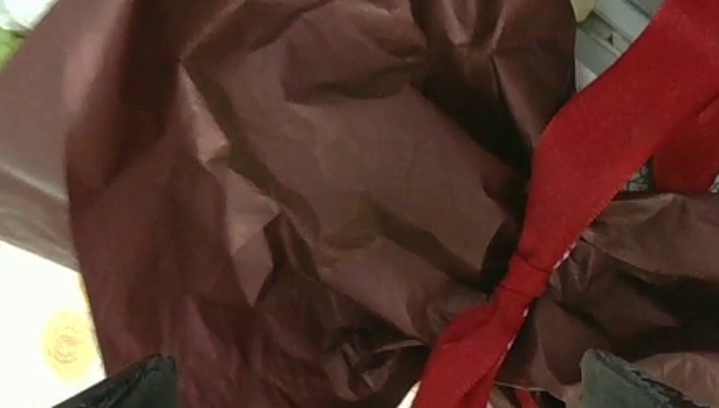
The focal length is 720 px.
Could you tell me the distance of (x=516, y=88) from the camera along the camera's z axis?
0.19 metres

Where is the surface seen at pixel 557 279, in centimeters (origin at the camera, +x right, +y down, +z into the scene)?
(5.2, 2.0, 18.4)

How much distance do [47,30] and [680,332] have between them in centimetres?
18.4

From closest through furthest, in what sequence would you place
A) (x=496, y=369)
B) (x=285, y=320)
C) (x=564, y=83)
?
(x=496, y=369), (x=564, y=83), (x=285, y=320)

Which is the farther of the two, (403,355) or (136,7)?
(403,355)

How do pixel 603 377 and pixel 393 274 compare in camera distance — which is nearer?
pixel 603 377

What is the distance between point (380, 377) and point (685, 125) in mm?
105

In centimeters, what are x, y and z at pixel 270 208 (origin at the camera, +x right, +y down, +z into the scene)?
(-2.6, 0.2, 21.4)

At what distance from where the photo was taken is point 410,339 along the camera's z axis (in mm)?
197

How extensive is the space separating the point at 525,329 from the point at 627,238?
3.5 centimetres

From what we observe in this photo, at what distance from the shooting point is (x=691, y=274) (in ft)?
0.57

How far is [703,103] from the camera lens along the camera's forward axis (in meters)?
0.17

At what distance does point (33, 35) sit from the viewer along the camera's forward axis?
7.95 inches

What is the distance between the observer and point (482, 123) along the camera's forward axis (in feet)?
0.64

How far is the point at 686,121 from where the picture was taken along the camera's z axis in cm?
16.8

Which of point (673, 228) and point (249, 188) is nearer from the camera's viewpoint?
point (673, 228)

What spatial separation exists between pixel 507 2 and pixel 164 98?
96 mm

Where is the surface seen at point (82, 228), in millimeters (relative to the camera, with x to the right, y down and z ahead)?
(-71, 6, 187)

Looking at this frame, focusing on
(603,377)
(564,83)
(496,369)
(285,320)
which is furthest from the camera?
(285,320)

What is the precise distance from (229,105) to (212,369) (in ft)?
0.24

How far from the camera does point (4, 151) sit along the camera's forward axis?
226 millimetres

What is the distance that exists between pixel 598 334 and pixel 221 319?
106 mm

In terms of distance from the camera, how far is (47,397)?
34.6 centimetres
